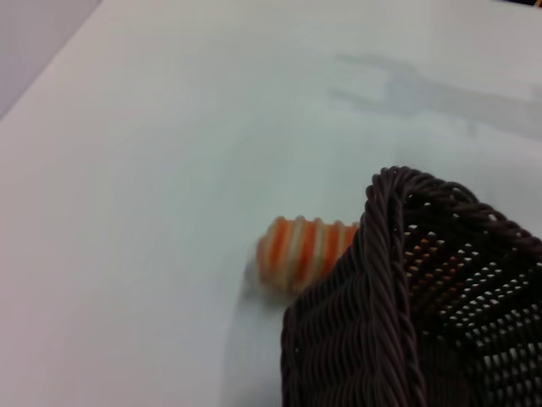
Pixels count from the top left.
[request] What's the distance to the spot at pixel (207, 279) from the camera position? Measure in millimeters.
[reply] 335
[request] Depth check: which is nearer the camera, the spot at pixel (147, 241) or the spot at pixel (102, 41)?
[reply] spot at pixel (147, 241)
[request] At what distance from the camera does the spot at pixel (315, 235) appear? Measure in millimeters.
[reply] 314
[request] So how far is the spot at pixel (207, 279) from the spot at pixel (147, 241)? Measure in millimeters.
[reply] 51
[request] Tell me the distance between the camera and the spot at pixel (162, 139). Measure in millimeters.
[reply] 412
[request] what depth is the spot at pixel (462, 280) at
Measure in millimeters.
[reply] 278
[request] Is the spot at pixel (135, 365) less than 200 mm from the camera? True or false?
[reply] False.
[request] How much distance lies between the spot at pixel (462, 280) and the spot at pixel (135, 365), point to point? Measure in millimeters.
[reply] 189
